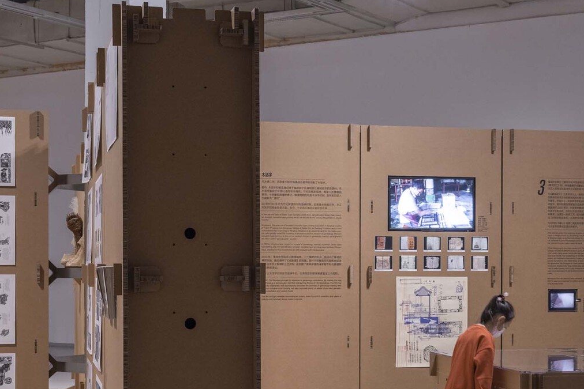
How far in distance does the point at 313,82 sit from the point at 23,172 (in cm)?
703

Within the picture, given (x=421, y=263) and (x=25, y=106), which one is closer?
(x=421, y=263)

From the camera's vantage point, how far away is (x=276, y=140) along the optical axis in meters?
8.17

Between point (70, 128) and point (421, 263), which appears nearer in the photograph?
point (421, 263)

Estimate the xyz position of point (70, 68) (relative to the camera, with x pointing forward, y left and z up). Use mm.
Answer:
(17011, 3837, 2180)

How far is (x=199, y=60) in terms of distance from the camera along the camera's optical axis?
470cm

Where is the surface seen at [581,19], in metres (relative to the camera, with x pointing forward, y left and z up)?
(12.47, -3.79, 2.29)

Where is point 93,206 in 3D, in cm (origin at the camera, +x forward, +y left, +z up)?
(631, 130, -8)

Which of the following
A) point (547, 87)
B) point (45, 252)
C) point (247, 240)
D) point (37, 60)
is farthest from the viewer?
point (37, 60)

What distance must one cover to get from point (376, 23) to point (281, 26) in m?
1.47

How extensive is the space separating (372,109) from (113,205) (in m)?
9.17

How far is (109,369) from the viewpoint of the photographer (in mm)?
5033

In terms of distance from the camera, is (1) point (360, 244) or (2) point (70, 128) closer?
(1) point (360, 244)

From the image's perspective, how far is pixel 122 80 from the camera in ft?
15.0

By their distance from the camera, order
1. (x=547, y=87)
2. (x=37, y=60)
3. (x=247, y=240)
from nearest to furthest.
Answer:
(x=247, y=240), (x=547, y=87), (x=37, y=60)

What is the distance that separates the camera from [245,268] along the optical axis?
4.59m

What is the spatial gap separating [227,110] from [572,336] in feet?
16.9

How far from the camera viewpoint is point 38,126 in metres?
8.01

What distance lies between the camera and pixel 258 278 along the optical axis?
15.1 ft

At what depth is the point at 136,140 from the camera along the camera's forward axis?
15.1 ft

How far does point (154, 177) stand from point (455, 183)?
4.40 m

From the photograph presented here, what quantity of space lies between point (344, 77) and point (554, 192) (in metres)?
5.92

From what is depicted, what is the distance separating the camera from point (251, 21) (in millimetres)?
4725
